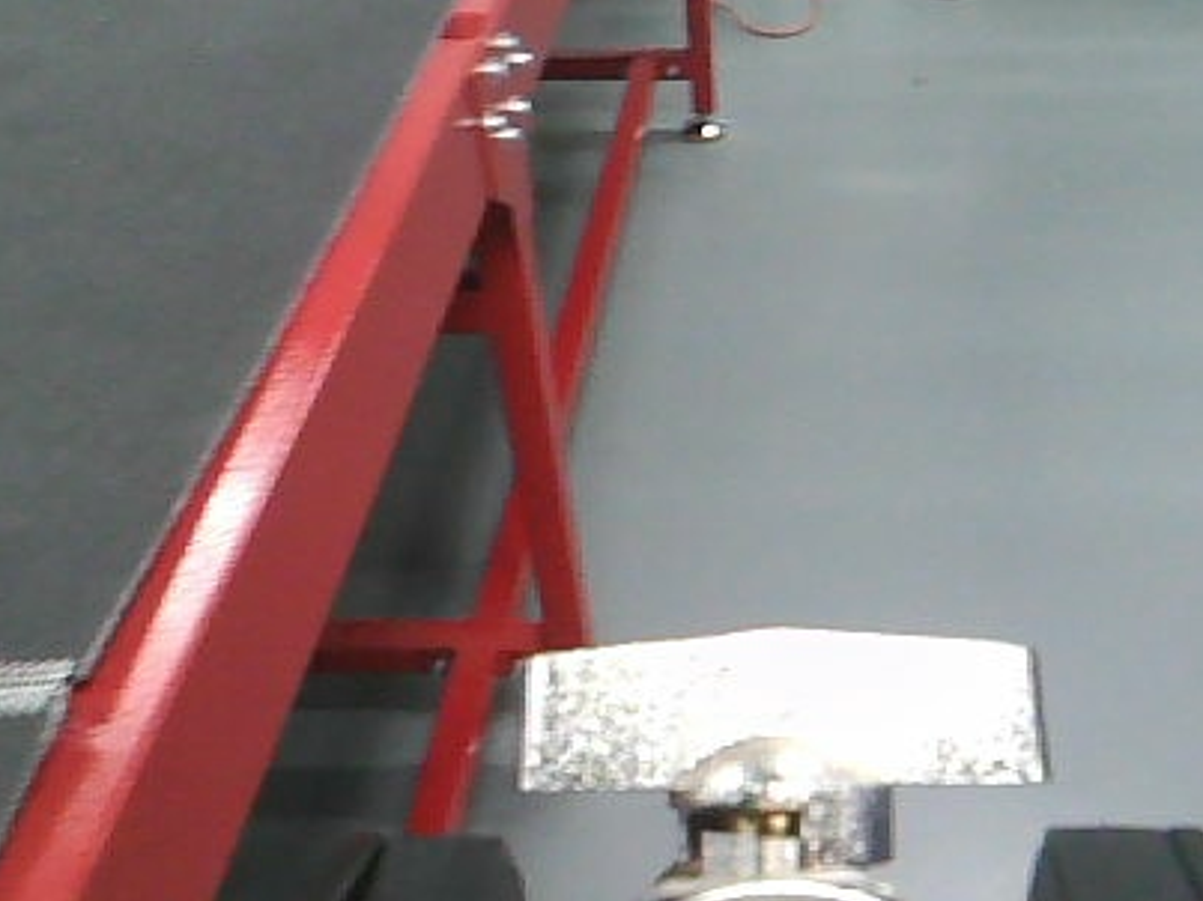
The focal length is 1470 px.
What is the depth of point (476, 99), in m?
1.020
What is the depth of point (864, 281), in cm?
215.2
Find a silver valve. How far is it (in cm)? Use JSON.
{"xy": [780, 735], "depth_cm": 15.6}
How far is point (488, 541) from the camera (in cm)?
176.7
